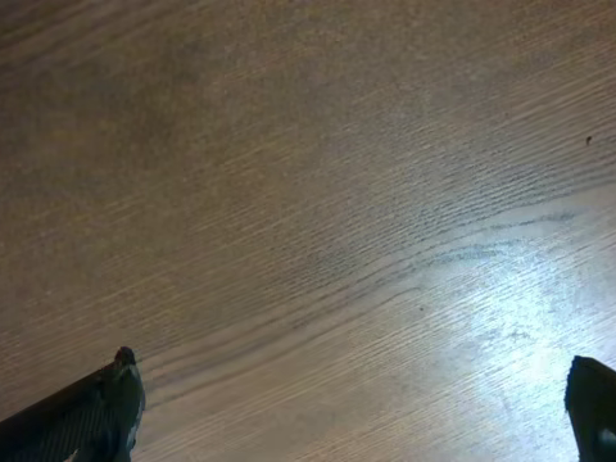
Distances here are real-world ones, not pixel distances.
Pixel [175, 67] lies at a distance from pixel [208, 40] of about 0.7 in.
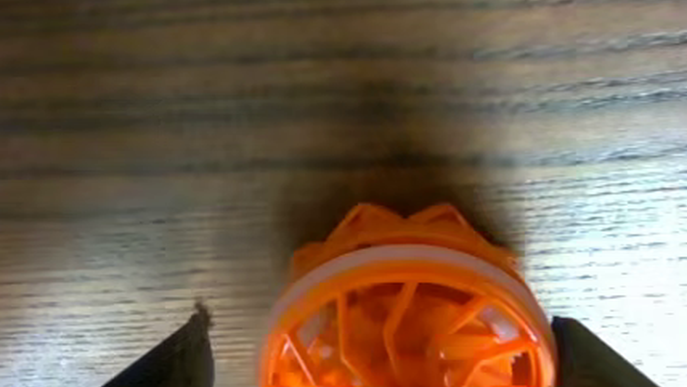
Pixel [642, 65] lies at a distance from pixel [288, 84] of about 2.5 in.
